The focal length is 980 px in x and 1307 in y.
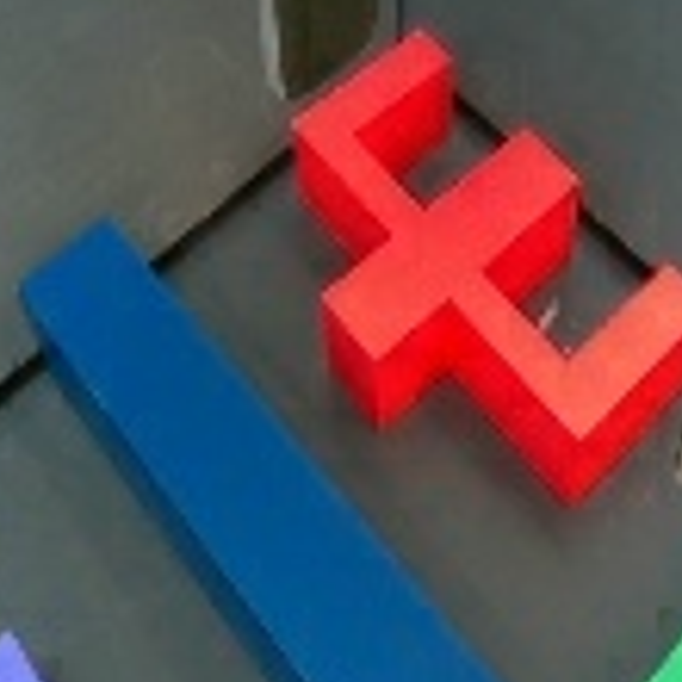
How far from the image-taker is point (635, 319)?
32.4cm

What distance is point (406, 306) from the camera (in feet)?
1.107

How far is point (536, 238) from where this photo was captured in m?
0.360

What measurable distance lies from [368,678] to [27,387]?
17.4cm

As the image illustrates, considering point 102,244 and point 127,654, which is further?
point 102,244

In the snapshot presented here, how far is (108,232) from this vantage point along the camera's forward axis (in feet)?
1.174

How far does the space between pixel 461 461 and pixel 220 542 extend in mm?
94

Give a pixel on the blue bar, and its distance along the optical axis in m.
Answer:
(263,517), 0.291 m

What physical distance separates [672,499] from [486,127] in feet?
0.520

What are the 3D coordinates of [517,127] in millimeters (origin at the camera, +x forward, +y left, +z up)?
(413, -76, 68)

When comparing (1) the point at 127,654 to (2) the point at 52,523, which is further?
(2) the point at 52,523

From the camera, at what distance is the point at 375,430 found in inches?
13.76

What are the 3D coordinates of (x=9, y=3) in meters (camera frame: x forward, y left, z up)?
(0.367, 0.118, 0.091)

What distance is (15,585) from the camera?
33.1 cm

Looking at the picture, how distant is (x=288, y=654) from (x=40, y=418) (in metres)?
0.142

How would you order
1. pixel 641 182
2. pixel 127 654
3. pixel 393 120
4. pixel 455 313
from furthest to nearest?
pixel 393 120 > pixel 641 182 > pixel 455 313 > pixel 127 654

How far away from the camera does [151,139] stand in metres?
0.391

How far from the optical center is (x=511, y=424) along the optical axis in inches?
13.26
